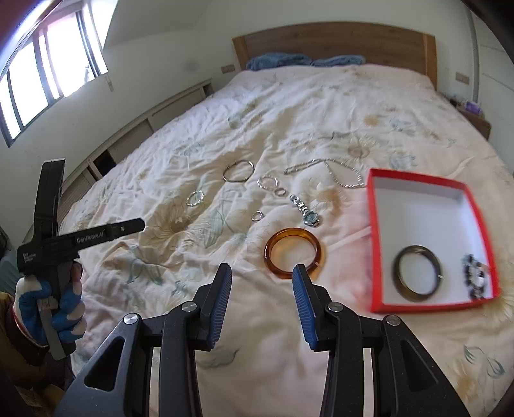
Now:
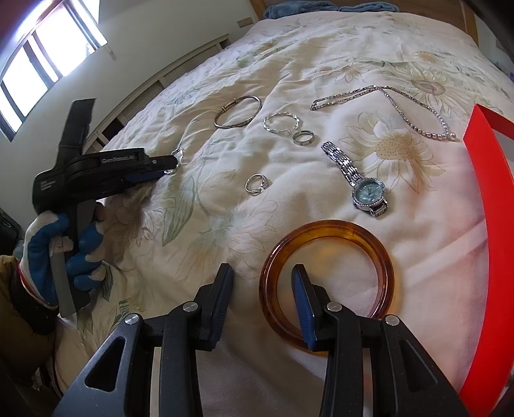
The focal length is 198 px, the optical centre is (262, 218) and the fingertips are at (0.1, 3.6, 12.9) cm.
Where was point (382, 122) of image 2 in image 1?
[321, 182]
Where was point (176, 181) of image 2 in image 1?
[205, 213]
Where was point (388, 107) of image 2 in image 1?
[326, 173]
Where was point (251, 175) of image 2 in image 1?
[254, 212]
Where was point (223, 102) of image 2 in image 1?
[227, 162]
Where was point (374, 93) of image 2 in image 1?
[320, 164]
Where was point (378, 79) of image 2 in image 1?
[325, 153]
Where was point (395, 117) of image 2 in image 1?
[329, 179]
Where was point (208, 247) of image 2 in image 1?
[235, 246]
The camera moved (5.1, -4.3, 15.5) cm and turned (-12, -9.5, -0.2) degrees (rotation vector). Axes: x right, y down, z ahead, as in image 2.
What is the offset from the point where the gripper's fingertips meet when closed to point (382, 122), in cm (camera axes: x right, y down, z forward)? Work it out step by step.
Match in image 1: (321, 182)
Lens distortion: too large to triangulate
Depth ~ 13.6 cm
Right of the camera ~ 10.6 cm
Down from the camera ~ -8.5 cm
Offset = (right, down, depth) - fingertips = (10.6, -8.5, 13.6) - (0.1, 3.6, 12.9) = (10.5, -12.1, 0.7) cm
Is that point where the fingertips would close? no
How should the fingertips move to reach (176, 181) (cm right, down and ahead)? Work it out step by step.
Match in image 1: (205, 213)
Lens distortion: too large to triangulate
Depth ~ 20.6 cm
Right of the camera ~ -9.6 cm
Down from the camera ~ -4.2 cm
Offset = (right, down, depth) - fingertips = (-9.6, -4.2, 20.6) - (0.1, 3.6, 12.9) = (-9.7, -7.8, 7.7) cm
Is that point where the fingertips would close? no
